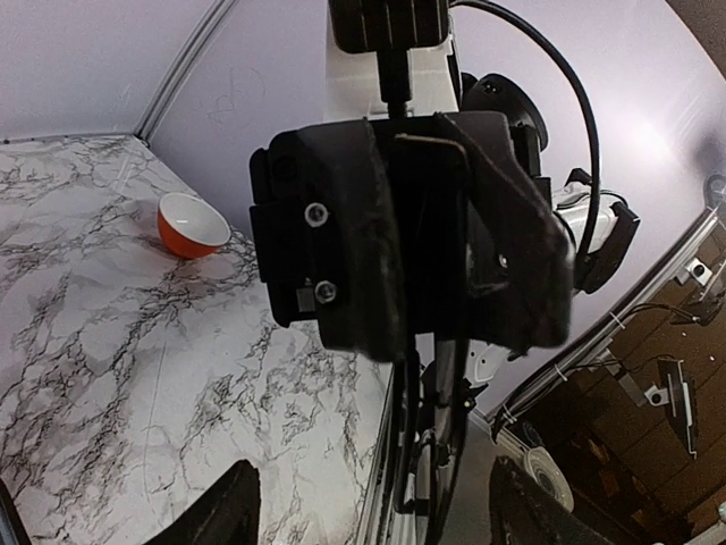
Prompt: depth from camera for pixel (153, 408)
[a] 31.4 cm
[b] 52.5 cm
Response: [a]

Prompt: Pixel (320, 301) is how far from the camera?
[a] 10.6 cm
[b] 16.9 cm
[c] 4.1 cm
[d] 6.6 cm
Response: [a]

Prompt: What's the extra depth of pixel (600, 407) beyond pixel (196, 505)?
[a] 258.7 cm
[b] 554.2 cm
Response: [a]

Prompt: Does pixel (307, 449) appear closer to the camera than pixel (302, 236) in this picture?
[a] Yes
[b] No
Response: [b]

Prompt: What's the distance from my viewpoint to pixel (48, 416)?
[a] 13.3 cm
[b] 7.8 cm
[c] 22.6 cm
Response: [c]

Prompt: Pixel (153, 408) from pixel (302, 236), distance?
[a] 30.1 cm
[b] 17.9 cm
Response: [a]

